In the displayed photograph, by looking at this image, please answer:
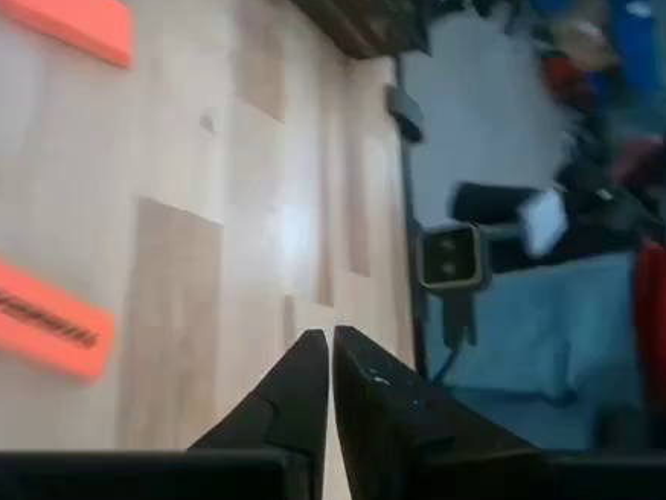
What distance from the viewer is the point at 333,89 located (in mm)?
342

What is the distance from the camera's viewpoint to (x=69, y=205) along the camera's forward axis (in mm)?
170

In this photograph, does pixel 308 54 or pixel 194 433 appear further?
pixel 308 54

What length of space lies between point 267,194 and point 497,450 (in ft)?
0.719

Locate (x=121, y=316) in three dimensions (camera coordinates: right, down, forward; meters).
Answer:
(-0.079, 0.025, 0.178)

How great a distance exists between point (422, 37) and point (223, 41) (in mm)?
156

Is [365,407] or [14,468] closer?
[14,468]

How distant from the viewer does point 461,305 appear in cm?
36.1

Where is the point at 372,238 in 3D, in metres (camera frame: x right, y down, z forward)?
(0.026, -0.008, 0.344)

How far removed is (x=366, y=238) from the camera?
1.104ft

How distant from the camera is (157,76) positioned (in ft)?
0.710

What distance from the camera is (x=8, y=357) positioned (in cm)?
14.3

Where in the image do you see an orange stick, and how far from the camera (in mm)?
[23, 316], 140 mm

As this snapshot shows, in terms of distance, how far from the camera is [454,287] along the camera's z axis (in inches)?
14.02

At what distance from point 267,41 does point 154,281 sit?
16.9cm

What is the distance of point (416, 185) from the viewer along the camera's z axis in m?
0.424

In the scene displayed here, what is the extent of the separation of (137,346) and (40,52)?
0.114m

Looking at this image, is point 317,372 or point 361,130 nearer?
point 317,372
